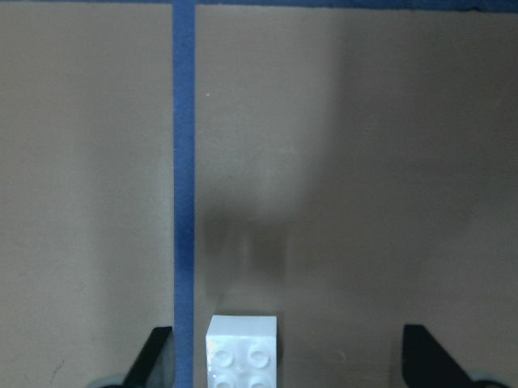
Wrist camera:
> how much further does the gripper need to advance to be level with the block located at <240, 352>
About 0.011 metres, forward only.
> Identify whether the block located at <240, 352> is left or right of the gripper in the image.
Easy: left.
